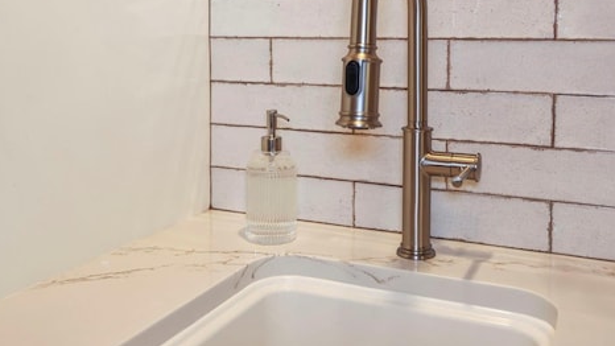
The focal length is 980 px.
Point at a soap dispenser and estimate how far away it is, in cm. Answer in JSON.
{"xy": [271, 189], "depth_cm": 133.2}
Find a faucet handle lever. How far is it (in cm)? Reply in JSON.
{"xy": [453, 167], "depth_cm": 121.1}
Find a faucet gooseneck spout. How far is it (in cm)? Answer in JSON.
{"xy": [416, 82], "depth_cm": 122.5}
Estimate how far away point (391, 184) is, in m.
1.347
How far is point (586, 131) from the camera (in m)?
1.238
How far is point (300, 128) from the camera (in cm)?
139.8
